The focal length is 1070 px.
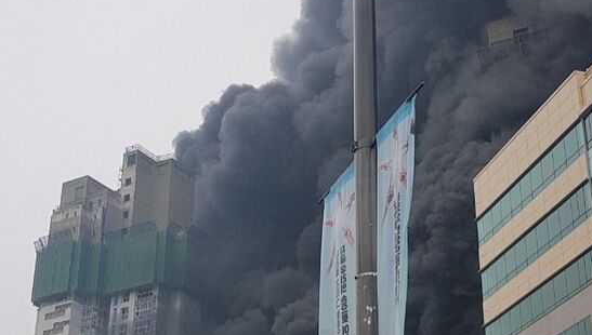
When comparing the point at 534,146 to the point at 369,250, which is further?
the point at 534,146

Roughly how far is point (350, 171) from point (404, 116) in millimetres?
1507

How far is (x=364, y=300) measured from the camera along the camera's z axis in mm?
13217

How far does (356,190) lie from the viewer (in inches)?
538

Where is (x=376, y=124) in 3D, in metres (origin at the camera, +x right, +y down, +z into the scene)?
(1.09, -0.58, 14.56)

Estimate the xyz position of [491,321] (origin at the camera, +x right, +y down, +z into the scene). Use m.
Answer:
(7.65, 6.02, 41.70)

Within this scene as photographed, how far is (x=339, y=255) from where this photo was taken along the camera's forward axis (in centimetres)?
1711

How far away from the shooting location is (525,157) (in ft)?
133

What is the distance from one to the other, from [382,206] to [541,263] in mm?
23839

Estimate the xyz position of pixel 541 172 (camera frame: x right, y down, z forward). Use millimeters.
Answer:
(8983, 178, 39086)

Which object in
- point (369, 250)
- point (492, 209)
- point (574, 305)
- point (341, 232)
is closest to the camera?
point (369, 250)

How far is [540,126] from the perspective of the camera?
39679mm

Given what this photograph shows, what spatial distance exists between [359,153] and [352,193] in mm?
2677

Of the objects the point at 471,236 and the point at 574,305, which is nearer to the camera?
the point at 574,305

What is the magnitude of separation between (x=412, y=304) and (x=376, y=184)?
66.0m

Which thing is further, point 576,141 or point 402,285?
point 576,141

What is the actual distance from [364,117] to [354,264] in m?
3.22

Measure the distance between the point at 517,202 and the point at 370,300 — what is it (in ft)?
93.2

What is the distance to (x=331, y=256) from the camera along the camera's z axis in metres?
17.5

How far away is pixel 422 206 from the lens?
77876 mm

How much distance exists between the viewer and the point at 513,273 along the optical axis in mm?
40361

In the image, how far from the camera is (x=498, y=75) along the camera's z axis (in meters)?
78.4

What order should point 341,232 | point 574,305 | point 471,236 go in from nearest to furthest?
point 341,232
point 574,305
point 471,236
